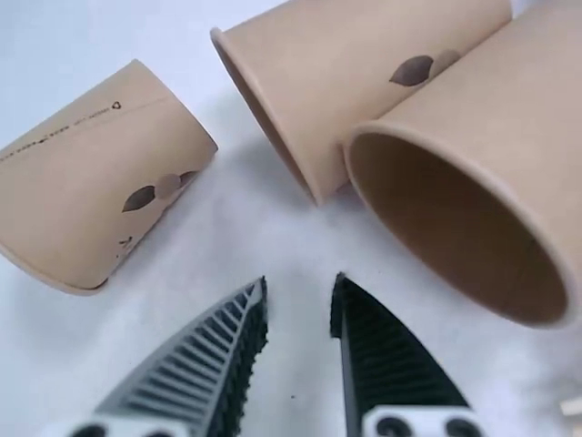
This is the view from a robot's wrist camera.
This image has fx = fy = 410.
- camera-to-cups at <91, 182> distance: 14.5 centimetres
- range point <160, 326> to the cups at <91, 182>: 6.6 centimetres
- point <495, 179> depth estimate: 8.0 centimetres
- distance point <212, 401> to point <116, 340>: 11.1 centimetres
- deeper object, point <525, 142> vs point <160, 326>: Point <160, 326>
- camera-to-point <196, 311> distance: 16.9 centimetres
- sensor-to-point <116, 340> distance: 17.9 centimetres
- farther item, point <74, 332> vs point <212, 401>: Point <74, 332>
